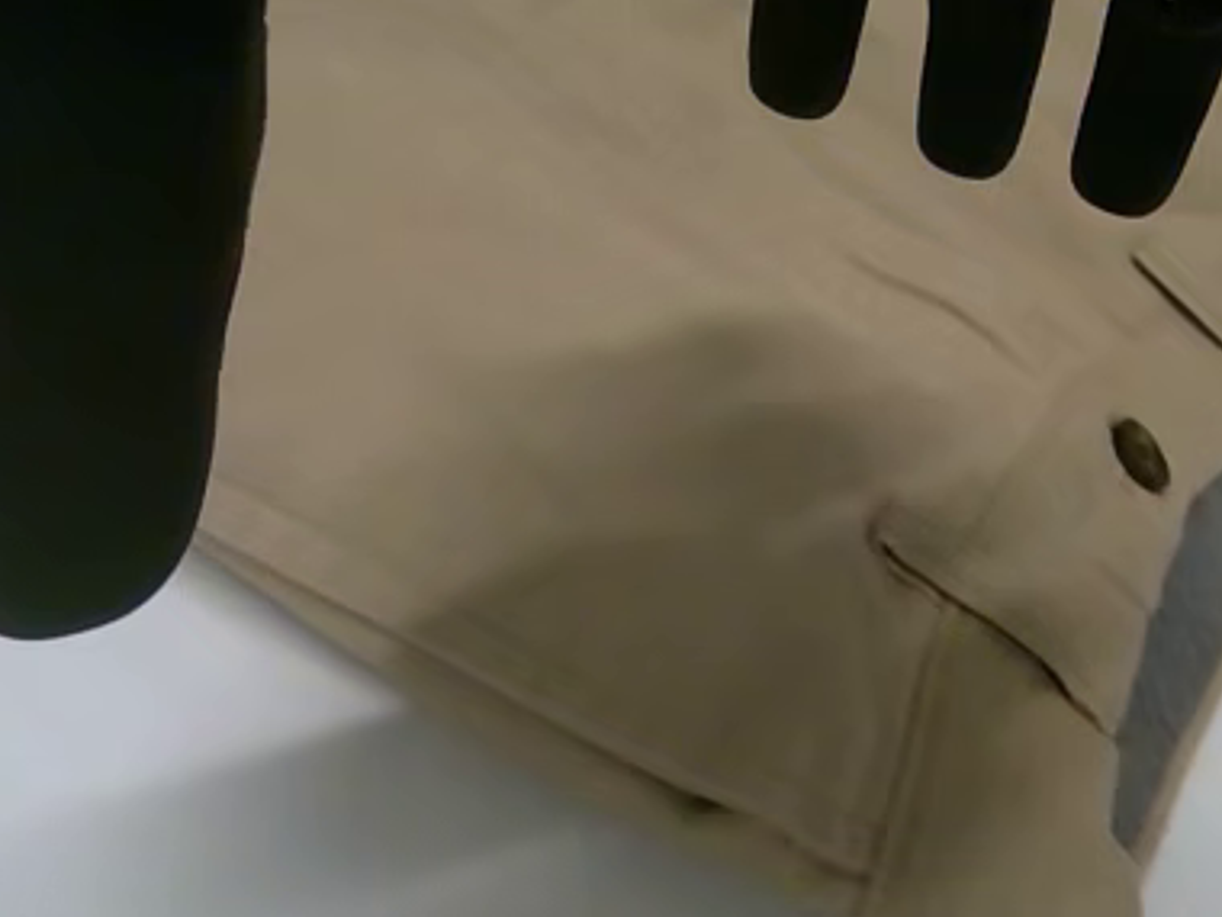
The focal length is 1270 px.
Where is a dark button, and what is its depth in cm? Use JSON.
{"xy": [1139, 458], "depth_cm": 27.8}
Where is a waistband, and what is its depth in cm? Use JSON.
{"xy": [660, 429], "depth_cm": 21.3}
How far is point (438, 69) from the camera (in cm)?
25.9
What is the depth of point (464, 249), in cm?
22.4
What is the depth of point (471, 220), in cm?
23.0
